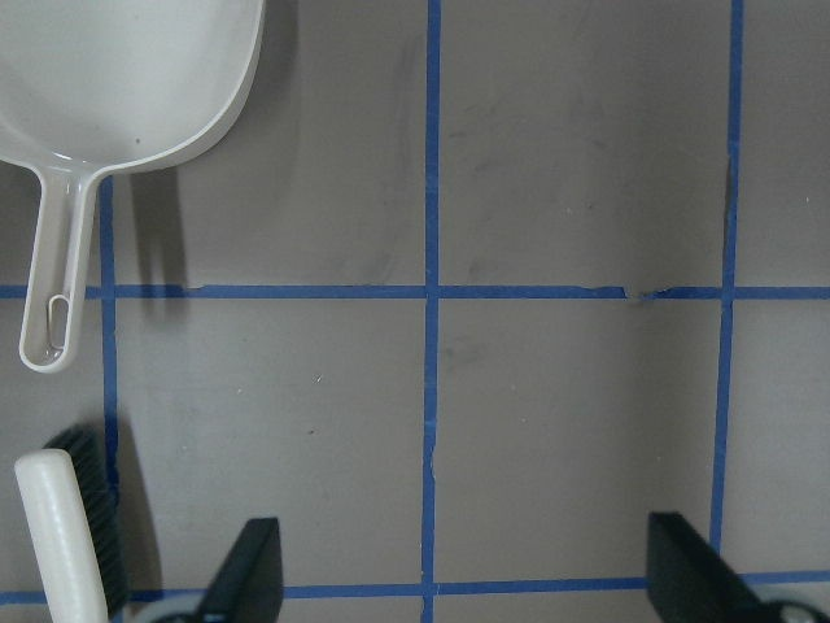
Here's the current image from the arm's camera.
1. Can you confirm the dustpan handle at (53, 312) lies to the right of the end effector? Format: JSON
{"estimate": false}
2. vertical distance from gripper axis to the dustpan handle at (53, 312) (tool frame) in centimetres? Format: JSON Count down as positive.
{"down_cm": -3.7}
